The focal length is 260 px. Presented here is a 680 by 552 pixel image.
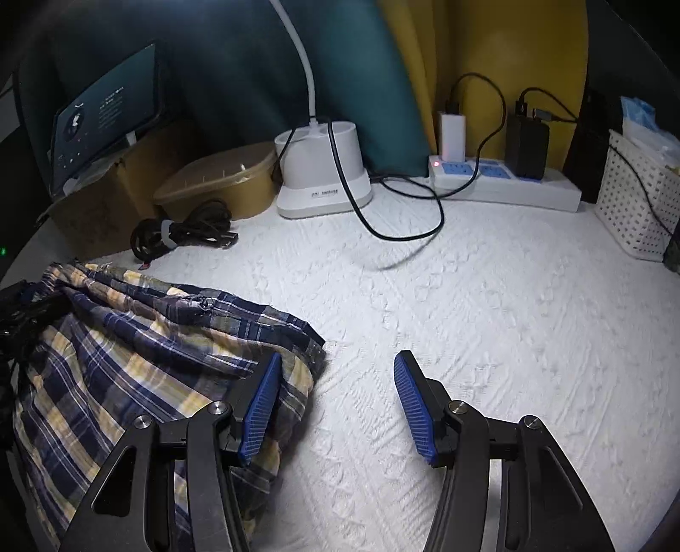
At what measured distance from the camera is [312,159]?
0.249m

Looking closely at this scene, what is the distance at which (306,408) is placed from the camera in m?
0.129

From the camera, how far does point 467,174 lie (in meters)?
0.223

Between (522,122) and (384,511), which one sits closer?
(384,511)

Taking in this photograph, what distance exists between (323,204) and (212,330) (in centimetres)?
17.5

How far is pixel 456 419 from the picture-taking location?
6.9 cm

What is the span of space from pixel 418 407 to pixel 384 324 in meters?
0.078

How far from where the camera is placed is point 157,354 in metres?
0.115

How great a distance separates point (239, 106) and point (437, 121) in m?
0.237

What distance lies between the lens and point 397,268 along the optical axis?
18.9 cm

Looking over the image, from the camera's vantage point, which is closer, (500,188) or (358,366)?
(358,366)

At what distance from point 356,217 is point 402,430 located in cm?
19.1

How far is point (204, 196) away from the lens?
243 millimetres

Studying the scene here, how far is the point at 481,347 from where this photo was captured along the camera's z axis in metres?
0.134

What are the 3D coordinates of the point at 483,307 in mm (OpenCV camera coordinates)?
(95, 10, 153)

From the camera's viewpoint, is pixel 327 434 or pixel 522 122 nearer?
pixel 327 434

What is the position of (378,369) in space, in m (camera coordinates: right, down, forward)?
(0.022, 0.042, 0.139)
